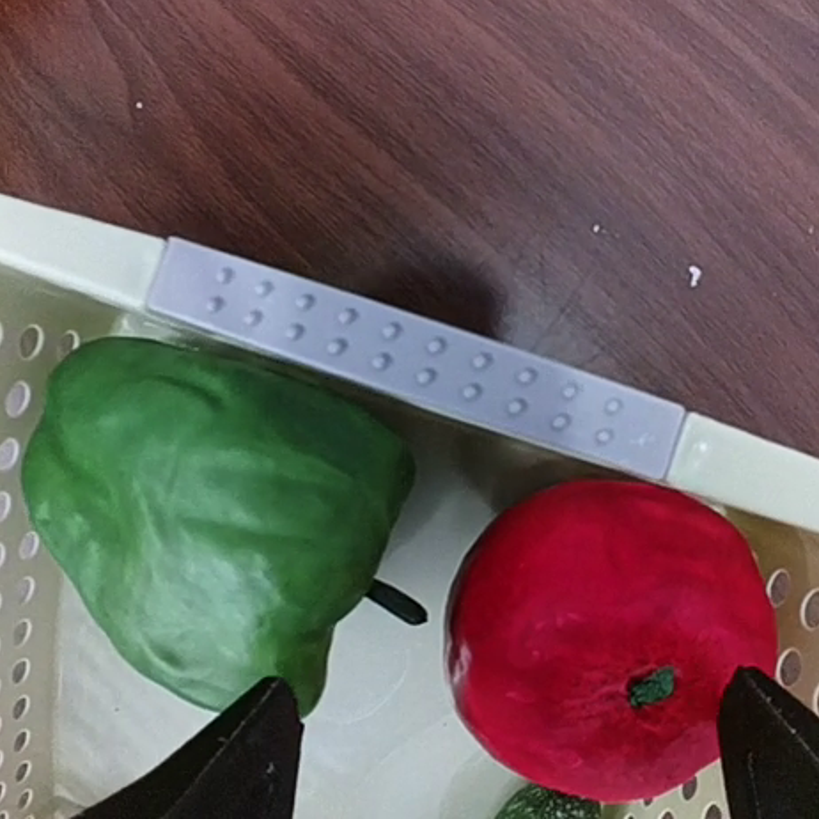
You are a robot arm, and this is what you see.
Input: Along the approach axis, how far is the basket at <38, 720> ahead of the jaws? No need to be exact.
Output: 2 cm along the approach axis.
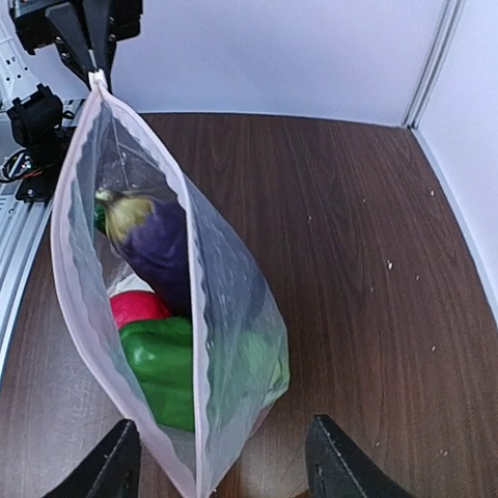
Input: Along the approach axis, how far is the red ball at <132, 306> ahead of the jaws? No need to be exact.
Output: 16 cm along the approach axis.
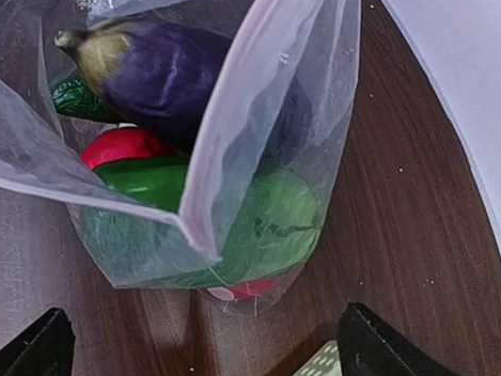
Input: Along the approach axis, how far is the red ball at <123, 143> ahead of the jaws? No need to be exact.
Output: 15 cm along the approach axis.
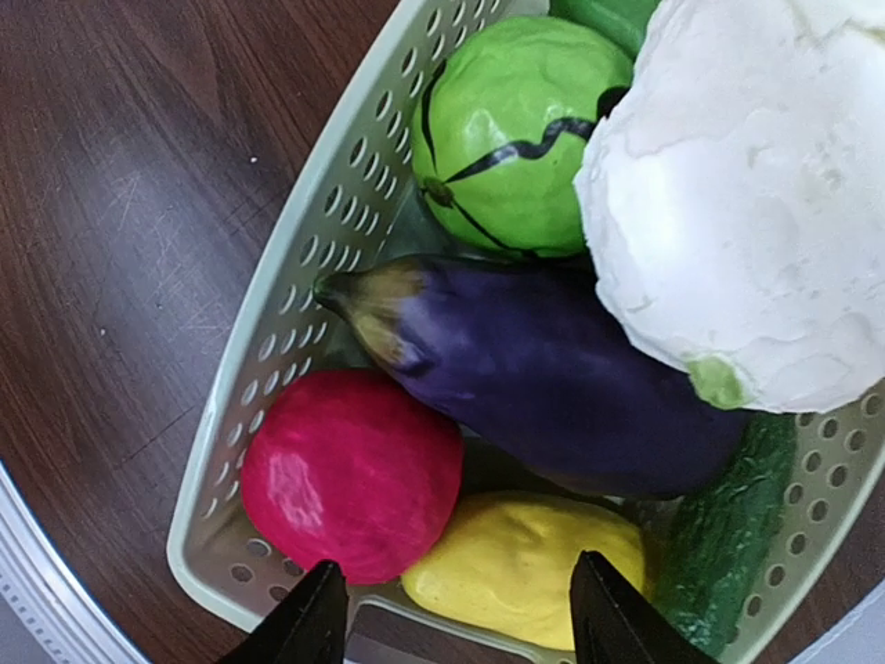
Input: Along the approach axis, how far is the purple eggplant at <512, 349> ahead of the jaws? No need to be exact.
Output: 4 cm along the approach axis.
